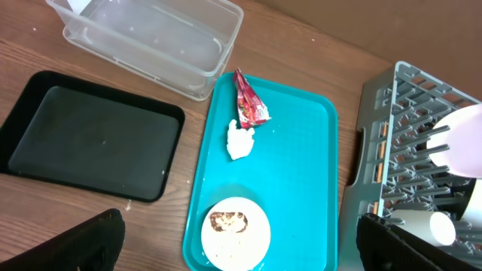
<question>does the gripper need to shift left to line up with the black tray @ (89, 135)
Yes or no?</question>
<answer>yes</answer>
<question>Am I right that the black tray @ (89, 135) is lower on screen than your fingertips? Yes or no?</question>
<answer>No.</answer>
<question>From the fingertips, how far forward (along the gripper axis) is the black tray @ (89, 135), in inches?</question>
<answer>13.0 in.</answer>
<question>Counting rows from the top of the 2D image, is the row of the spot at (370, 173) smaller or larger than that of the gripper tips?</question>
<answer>The row number is smaller for the spot at (370, 173).</answer>
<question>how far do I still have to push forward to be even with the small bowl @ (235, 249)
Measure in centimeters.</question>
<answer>Close to 22.9 cm.</answer>
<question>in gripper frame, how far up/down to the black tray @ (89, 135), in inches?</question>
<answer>Move 4.8 in down.</answer>
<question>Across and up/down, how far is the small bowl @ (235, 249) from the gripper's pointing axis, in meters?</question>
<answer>You'd move 0.011 m left and 0.299 m down.</answer>
